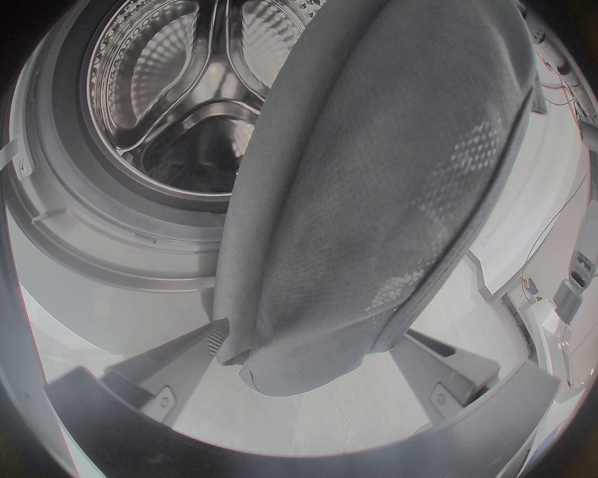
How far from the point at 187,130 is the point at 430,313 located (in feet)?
3.526

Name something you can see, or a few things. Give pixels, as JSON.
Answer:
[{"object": "garment", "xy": [374, 186]}, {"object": "steel drum", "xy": [168, 87]}]

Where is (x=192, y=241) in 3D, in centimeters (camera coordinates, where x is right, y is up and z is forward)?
(-9.9, -0.2, 13.6)

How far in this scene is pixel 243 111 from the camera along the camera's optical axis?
0.287 meters

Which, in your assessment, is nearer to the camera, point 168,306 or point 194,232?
point 194,232

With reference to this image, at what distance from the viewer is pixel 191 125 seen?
0.830 ft

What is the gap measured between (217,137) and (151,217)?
0.305 meters

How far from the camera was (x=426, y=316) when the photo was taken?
55.2cm

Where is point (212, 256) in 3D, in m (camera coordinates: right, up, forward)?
(-0.095, -0.020, 0.166)

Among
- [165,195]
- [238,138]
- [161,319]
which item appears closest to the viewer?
[165,195]

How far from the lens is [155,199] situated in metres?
0.132

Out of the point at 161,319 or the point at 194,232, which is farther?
the point at 161,319

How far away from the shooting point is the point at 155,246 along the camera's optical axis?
11.4 centimetres

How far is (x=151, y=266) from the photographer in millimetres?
125

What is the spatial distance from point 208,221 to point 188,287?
90 mm

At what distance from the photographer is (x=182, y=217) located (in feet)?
0.456

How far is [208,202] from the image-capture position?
0.183 metres

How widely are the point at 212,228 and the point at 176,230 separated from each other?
34 millimetres
